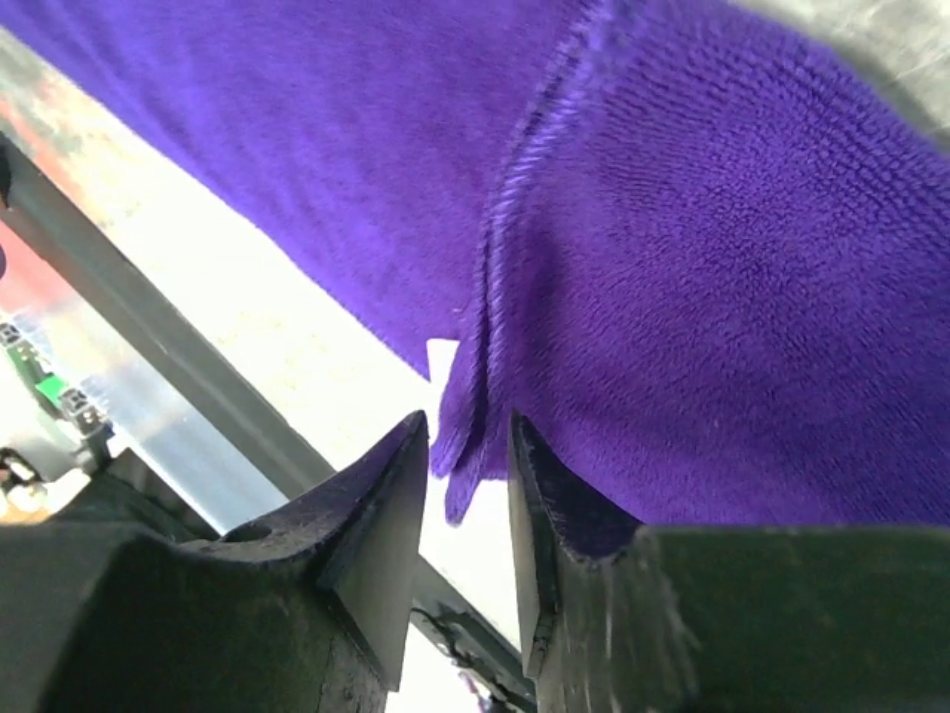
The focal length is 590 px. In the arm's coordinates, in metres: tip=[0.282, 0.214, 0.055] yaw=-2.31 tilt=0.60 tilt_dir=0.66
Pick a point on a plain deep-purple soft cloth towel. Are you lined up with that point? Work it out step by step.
Plain deep-purple soft cloth towel: at (698, 226)
Where the gripper would land, going straight down: (509, 378)
Gap right in the picture ≈ 0.035 m
Gap up in the picture ≈ 0.054 m
Picture right, in the arm's axes = (cos(yaw), sin(yaw)) = (cos(-2.31), sin(-2.31)) = (-0.674, -0.739)
Picture up, in the arm's axes = (-sin(yaw), cos(yaw)) = (0.739, -0.674)
Move = gap right * picture right + gap up * picture up = 0.035 * (-0.674, -0.739) + 0.054 * (0.739, -0.674) = (0.016, -0.062) m
Target = tip + move = (0.282, 0.214) + (0.016, -0.062) = (0.298, 0.152) m
Length of the move = sqrt(0.016^2 + (-0.062)^2) = 0.064 m
Lined up (within 0.02 m)? 0.064 >= 0.02, so no
